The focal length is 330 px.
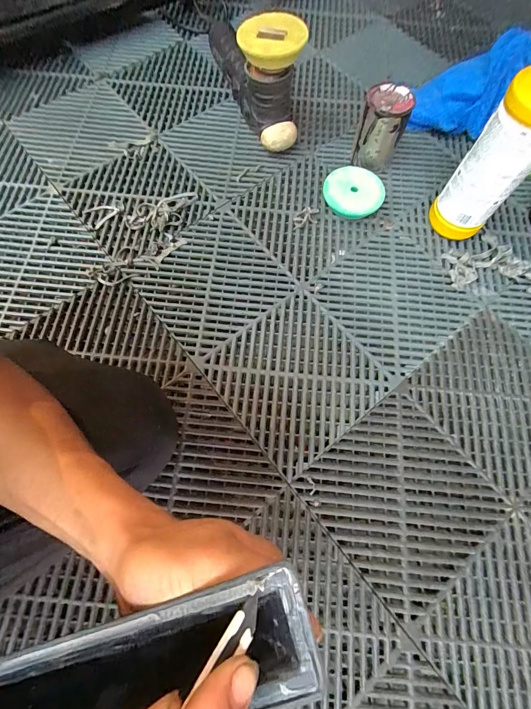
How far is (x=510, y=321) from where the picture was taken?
1.628 feet

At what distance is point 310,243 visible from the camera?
54.1 centimetres

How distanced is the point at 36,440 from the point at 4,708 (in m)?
0.14

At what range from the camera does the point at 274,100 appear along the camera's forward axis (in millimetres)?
520

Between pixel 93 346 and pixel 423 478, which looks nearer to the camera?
pixel 423 478

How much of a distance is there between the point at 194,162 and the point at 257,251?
229 mm

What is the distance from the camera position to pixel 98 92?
2.170ft

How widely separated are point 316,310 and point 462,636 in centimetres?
42.0

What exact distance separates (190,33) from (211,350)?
0.78 m

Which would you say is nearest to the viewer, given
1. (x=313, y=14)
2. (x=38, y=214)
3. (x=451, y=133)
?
(x=38, y=214)

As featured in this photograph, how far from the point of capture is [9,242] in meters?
0.52

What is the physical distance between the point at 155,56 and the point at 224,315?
0.72m

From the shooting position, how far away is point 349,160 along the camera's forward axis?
582 mm

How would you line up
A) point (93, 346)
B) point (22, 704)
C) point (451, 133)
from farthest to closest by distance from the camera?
point (451, 133) > point (93, 346) > point (22, 704)

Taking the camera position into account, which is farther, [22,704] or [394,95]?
[394,95]

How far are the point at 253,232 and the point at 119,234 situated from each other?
0.709 feet

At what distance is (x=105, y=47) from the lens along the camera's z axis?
0.73 meters

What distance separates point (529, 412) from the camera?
448 mm

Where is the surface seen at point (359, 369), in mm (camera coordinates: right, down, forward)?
(131, 21, 462)

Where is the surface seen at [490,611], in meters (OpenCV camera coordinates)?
(0.254, 0.289, 0.373)

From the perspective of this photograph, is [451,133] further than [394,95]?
Yes

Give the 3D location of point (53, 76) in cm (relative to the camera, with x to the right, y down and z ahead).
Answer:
(-44.0, -57.5, 68.6)

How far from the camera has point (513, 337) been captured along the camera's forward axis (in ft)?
1.60
